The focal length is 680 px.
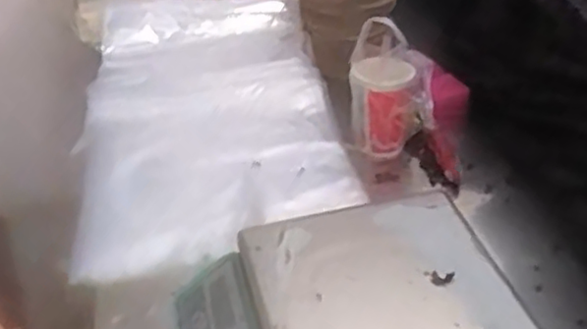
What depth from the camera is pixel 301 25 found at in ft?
4.114

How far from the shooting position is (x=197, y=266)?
0.805 metres

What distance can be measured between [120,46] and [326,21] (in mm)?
399

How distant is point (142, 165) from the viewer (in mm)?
983

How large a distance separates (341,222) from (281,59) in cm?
54.2

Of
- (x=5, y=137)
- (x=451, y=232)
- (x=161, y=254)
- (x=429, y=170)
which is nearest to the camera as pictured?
(x=451, y=232)

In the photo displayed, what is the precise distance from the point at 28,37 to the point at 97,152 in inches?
27.19

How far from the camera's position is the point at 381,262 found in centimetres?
65.3

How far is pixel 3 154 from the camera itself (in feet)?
5.323

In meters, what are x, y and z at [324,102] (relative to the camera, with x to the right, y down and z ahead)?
(0.049, -0.096, 1.062)

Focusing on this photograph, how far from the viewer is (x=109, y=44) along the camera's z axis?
1249 mm

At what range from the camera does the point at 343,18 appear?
43.22 inches

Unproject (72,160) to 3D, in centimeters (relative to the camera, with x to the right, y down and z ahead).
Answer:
(-52.1, -0.9, 159.4)

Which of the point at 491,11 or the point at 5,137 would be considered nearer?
the point at 491,11

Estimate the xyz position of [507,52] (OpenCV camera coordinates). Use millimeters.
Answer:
(276, -144, 882)

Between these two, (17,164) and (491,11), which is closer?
(491,11)

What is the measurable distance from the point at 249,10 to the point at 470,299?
33.36 inches

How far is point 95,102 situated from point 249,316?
0.602 metres

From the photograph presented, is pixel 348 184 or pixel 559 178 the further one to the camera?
pixel 348 184

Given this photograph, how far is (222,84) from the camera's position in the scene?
44.63 inches

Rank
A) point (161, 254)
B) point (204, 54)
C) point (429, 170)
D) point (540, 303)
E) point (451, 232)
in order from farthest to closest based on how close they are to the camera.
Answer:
1. point (204, 54)
2. point (429, 170)
3. point (161, 254)
4. point (540, 303)
5. point (451, 232)

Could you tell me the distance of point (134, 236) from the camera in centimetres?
87.0

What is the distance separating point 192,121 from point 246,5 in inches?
14.88
